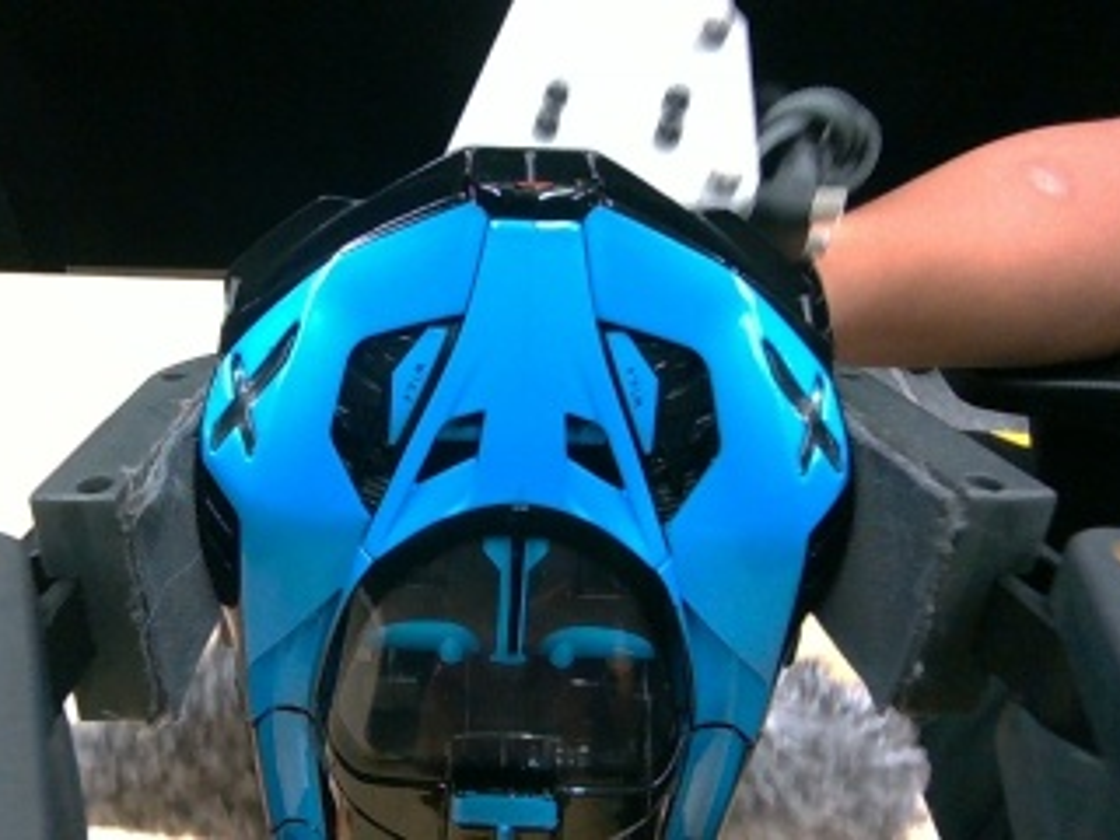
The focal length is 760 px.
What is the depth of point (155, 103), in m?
1.010
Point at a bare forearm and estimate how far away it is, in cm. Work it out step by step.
Location: (1016, 264)
Endpoints: (1000, 141), (1027, 363)
Apparent size = sqrt((1027 - 1000)^2 + (363 - 141)^2) = 224 px
Real size ≈ 9.4 cm
Distance from the camera = focal length * real size / apparent size = 760 * 9.4 / 224 = 31.9 cm
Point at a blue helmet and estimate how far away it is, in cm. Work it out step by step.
Location: (526, 442)
Endpoints: (201, 493), (845, 493)
Apparent size = 845 - 201 = 644 px
Real size ≈ 6.8 cm
Distance from the camera = focal length * real size / apparent size = 760 * 6.8 / 644 = 8.0 cm
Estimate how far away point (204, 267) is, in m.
1.147
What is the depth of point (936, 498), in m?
0.071
